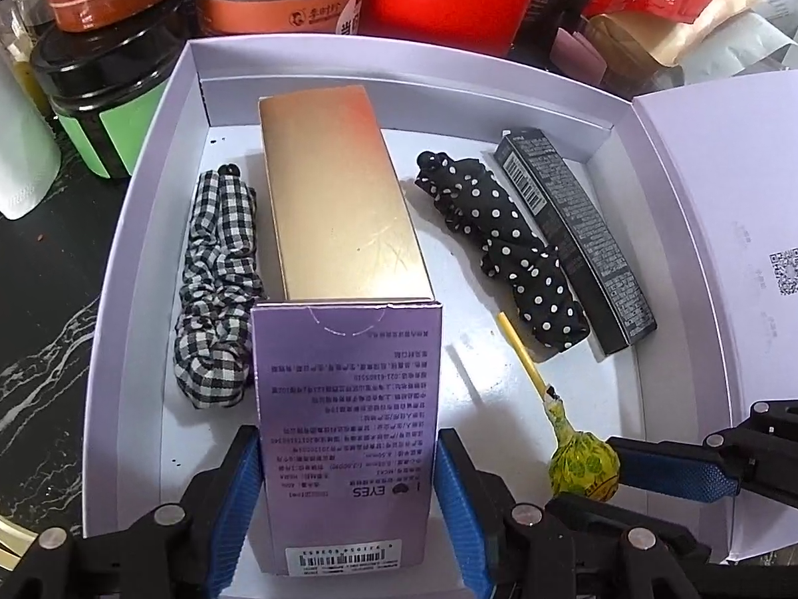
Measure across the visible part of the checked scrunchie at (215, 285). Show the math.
True size ≈ 2.9 cm
Edges: (181, 282), (263, 292)
Apparent size = √((263 - 181)² + (292 - 282)²) = 83 px
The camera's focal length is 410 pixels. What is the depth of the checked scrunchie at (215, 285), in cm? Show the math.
Depth = focal length · true size / apparent size = 410 · 2.9 / 83 = 14.3 cm
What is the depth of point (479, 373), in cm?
15.6
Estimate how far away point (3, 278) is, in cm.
15.4
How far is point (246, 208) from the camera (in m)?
0.147
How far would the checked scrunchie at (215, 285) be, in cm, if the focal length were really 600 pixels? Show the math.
Depth = focal length · true size / apparent size = 600 · 2.9 / 83 = 21.0 cm
